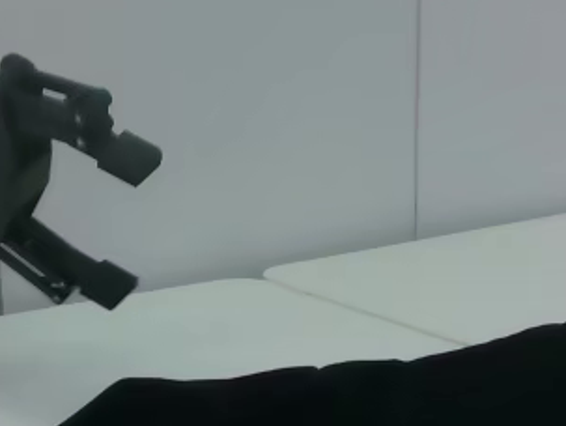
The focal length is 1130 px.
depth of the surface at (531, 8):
106.0 cm
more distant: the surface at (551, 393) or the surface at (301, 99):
the surface at (301, 99)
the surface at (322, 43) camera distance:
94.3 cm
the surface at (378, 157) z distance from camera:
100.1 cm
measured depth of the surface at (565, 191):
113.3 cm
